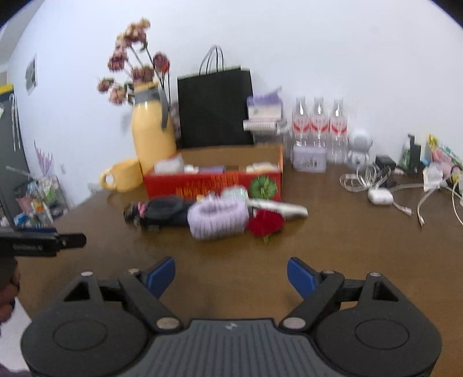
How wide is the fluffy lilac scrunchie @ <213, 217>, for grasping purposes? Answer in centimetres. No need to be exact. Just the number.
7
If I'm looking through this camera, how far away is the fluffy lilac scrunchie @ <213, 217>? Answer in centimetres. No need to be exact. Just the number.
33
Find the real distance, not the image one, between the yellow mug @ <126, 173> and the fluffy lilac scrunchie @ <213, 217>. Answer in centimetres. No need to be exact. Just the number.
40
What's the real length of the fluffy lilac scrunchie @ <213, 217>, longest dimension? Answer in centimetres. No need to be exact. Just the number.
10
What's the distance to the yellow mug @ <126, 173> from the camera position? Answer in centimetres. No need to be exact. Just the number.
58
